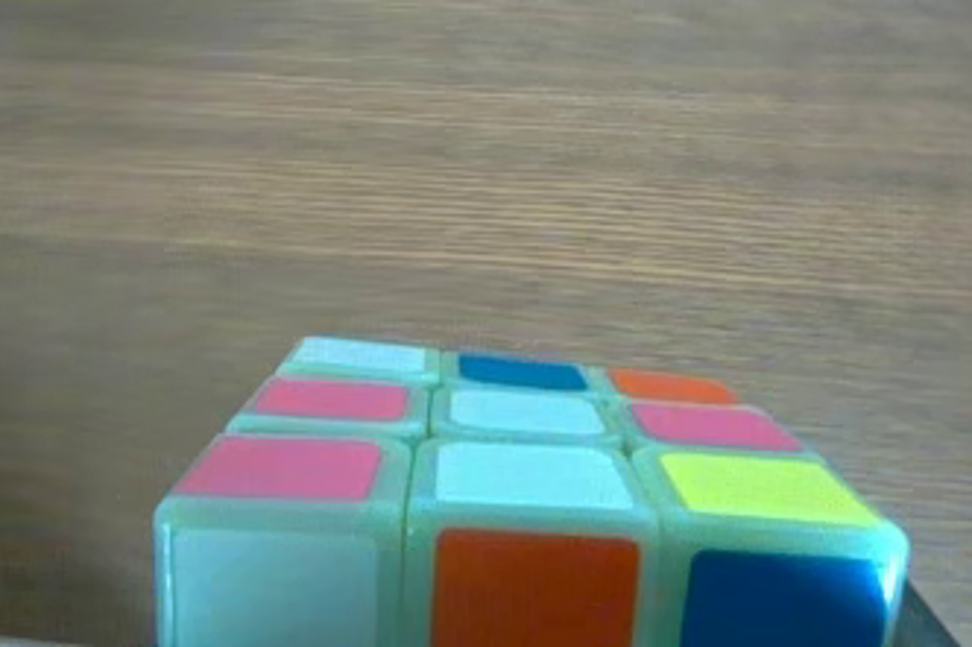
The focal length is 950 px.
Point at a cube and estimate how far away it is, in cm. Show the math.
Position in the image: (534, 528)
Edges: (407, 584), (649, 597)
Apparent size = √((649 − 407)² + (597 − 584)²) = 242 px
Actual size ≈ 1.9 cm
Distance from the camera = focal length × actual size / apparent size = 950 × 1.9 / 242 = 7.5 cm
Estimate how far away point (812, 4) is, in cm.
31.8
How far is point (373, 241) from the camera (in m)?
0.311
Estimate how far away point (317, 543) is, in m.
0.074
